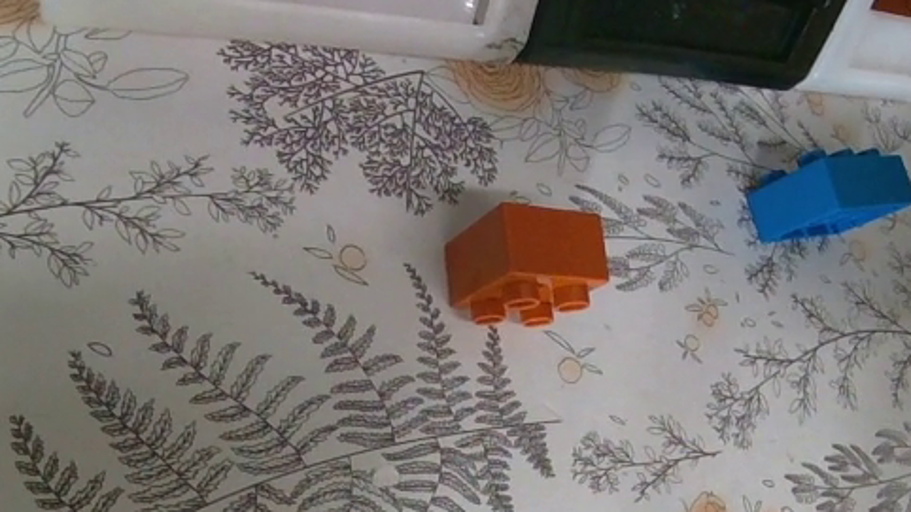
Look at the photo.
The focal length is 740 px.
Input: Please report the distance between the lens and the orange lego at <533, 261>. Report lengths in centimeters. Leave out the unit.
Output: 18.3
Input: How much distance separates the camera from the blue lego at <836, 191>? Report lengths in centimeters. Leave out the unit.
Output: 24.4
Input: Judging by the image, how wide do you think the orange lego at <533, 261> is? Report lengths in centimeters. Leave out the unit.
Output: 4.3
